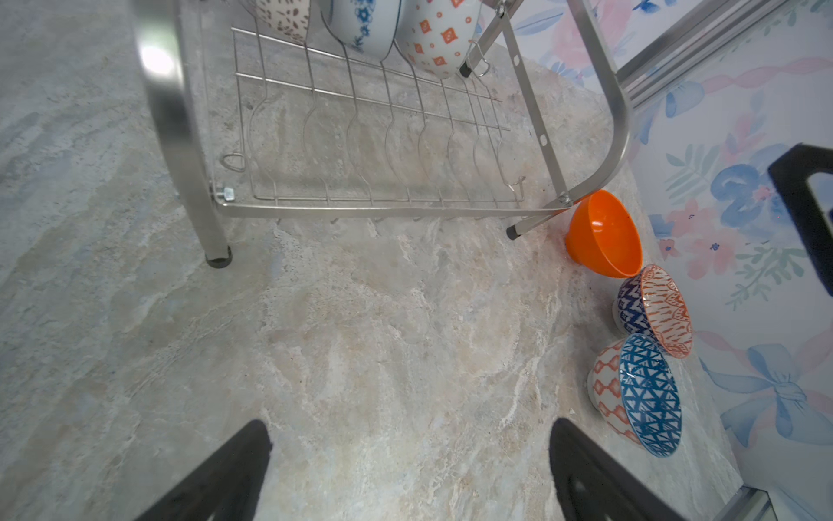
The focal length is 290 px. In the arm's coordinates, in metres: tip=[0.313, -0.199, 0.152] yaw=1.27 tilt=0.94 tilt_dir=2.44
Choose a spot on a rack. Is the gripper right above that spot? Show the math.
Rack: pixel (365, 170)
Where the gripper would land: (320, 407)
Error right in the image ≈ 0.022 m
Error up in the image ≈ 0.197 m
Image right, in the arm's axes = (cos(yaw), sin(yaw)) = (cos(1.27), sin(1.27)) = (0.296, 0.955)
Image up, in the arm's axes = (-sin(yaw), cos(yaw)) = (-0.955, 0.296)
Move = error right × image right + error up × image up = 0.022 × (0.296, 0.955) + 0.197 × (-0.955, 0.296) = (-0.182, 0.079) m
Goal = tip + move = (0.313, -0.199) + (-0.182, 0.079) = (0.131, -0.120) m
Distance to move = √((-0.182)² + 0.079²) = 0.198 m
Lined up (within 0.02 m)? 0.198 ≥ 0.02, so no
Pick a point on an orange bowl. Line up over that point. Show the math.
Orange bowl: pixel (611, 223)
Where the gripper would land: (320, 407)
Error right in the image ≈ 0.372 m
Error up in the image ≈ 0.212 m
Image right, in the arm's axes = (cos(yaw), sin(yaw)) = (cos(1.27), sin(1.27)) = (0.296, 0.955)
Image up, in the arm's axes = (-sin(yaw), cos(yaw)) = (-0.955, 0.296)
Move = error right × image right + error up × image up = 0.372 × (0.296, 0.955) + 0.212 × (-0.955, 0.296) = (-0.092, 0.418) m
Goal = tip + move = (0.313, -0.199) + (-0.092, 0.418) = (0.221, 0.219) m
Distance to move = √((-0.092)² + 0.418²) = 0.428 m
Lined up already (within 0.02 m)? 0.428 ≥ 0.02, so no
